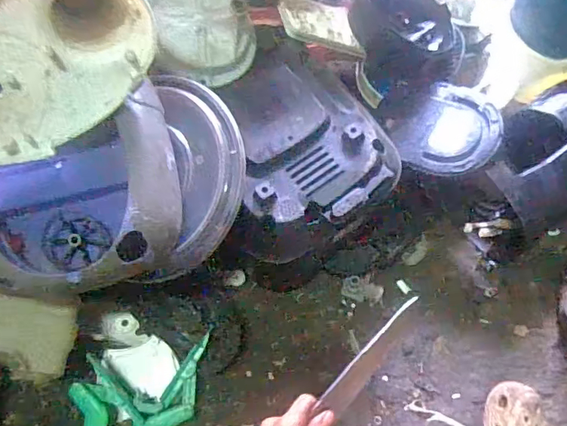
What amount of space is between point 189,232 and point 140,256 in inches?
2.27

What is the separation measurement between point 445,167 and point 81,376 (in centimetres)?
55.8

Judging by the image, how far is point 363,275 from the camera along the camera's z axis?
2.438 ft

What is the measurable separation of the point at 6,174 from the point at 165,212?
16.3cm

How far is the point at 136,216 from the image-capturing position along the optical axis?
497 millimetres

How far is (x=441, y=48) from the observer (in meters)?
0.78

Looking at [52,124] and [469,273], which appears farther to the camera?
[469,273]

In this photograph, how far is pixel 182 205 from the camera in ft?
1.78

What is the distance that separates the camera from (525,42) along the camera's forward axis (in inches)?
34.07

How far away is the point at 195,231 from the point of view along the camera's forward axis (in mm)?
533

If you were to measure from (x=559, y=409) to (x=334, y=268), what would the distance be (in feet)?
1.22

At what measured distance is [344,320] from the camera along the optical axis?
729 mm

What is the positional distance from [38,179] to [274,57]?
1.121ft

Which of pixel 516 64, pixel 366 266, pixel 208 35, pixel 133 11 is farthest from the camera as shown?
pixel 516 64

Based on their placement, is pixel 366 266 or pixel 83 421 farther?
pixel 366 266

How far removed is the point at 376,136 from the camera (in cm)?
63.2

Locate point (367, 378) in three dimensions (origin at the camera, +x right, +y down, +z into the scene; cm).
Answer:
(12.1, 23.8, 68.0)

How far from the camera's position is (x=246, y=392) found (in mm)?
686

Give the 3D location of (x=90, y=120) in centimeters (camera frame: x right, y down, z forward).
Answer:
(-20.1, -9.5, 52.5)

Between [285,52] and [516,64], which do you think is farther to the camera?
[516,64]

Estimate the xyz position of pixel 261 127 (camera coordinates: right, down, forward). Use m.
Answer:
(-0.028, -0.109, 0.639)

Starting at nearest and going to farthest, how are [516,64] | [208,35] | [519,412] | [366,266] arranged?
[519,412], [208,35], [366,266], [516,64]

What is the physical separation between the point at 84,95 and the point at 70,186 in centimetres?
9.5
